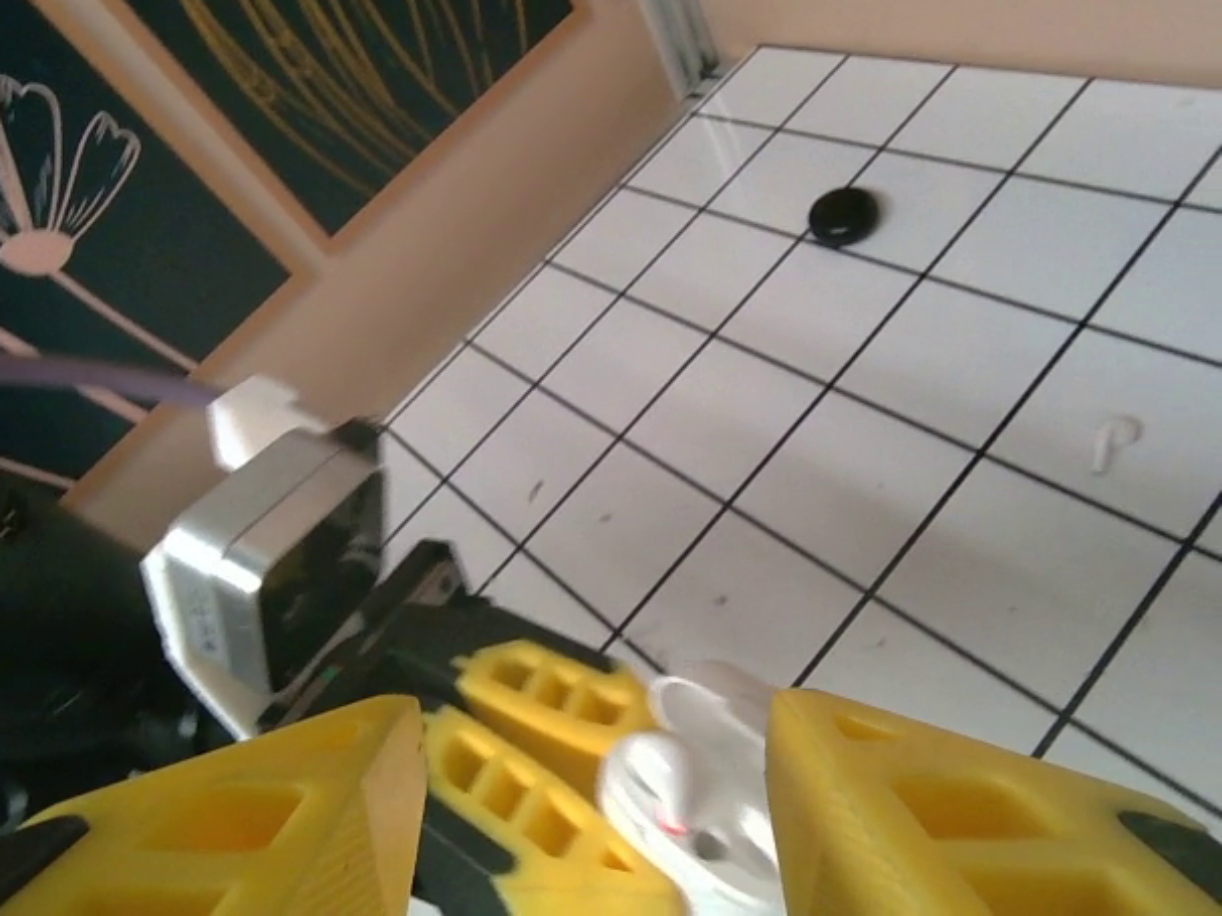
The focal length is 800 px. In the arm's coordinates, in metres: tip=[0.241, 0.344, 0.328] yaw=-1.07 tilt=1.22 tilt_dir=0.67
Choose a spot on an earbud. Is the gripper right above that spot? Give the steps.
Earbud: at (661, 764)
Spot straight below the gripper: (775, 883)
Gap right in the picture ≈ -0.016 m
Gap up in the picture ≈ 0.021 m
Picture right, in the arm's axes = (cos(yaw), sin(yaw)) = (cos(-1.07), sin(-1.07)) = (0.480, -0.877)
Picture up, in the arm's axes = (-sin(yaw), cos(yaw)) = (0.877, 0.480)
Move = gap right × picture right + gap up × picture up = -0.016 × (0.480, -0.877) + 0.021 × (0.877, 0.480) = (0.011, 0.024) m
New position = tip + move = (0.241, 0.344) + (0.011, 0.024) = (0.252, 0.368) m
Length of the move = √(0.011² + 0.024²) = 0.026 m
Lined up (within 0.02 m)? 0.026 ≥ 0.02, so no
